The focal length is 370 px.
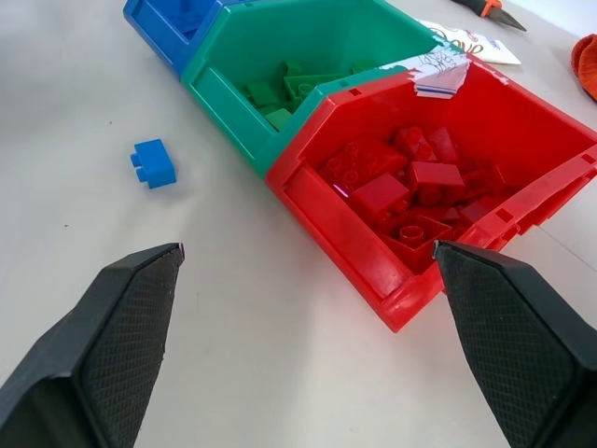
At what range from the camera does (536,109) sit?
0.855 ft

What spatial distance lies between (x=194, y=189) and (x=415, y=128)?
16.5cm

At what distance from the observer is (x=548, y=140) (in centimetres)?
26.0

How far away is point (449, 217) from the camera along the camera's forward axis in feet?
0.795

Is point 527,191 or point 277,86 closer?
point 527,191

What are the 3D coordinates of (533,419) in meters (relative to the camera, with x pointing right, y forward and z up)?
(0.042, 0.064, -0.035)

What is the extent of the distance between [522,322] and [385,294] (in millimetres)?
127

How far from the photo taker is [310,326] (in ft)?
0.714

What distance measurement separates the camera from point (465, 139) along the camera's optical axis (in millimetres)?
299

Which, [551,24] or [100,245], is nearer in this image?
[100,245]

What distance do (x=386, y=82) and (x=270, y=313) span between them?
0.165 meters

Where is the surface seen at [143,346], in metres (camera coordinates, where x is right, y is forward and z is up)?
(-0.030, 0.075, -0.025)

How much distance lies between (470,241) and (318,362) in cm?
10.4

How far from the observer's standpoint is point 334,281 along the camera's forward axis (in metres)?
0.238

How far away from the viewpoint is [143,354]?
74 mm

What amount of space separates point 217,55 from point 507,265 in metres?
0.261

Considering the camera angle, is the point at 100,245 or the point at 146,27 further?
the point at 146,27

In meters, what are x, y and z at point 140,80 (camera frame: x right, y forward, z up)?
(-0.134, 0.325, 0.125)

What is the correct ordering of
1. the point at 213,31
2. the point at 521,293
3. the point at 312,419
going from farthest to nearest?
the point at 213,31 > the point at 312,419 > the point at 521,293

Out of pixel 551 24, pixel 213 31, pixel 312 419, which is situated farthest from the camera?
pixel 551 24

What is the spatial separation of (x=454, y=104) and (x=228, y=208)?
0.198 m

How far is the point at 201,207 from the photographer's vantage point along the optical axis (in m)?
0.253

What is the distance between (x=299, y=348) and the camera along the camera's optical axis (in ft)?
0.686
